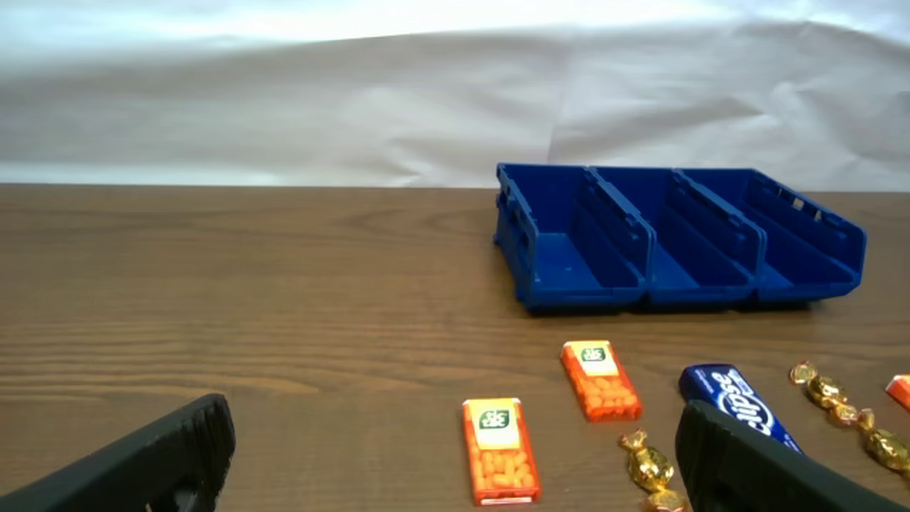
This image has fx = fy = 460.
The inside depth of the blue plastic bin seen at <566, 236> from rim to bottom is 3 in.
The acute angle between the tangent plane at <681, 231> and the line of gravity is 2°.
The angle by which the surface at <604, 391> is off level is 5°.
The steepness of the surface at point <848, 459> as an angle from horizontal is 0°.
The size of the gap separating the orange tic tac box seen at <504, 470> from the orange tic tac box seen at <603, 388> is 2 in.
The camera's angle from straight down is 58°.
